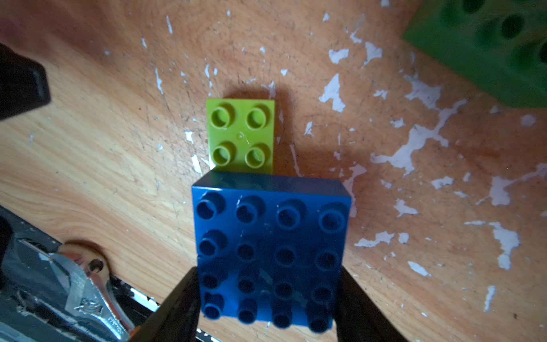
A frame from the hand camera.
The lime brick at [240, 120] lies to the gripper's left.
The axial distance from the jaws to the lime brick at [240, 120] is 3 centimetres.
Aiming the tool tip at the seated blue brick at [270, 222] without moving forward requires 0 centimetres to the right and 3 centimetres up.
The TCP, moving up or down in the tool frame to center on the lime brick at [240, 120], needs to go 7 centimetres up.
The seated blue brick at [270, 222] lies at roughly 8 centimetres from the camera.
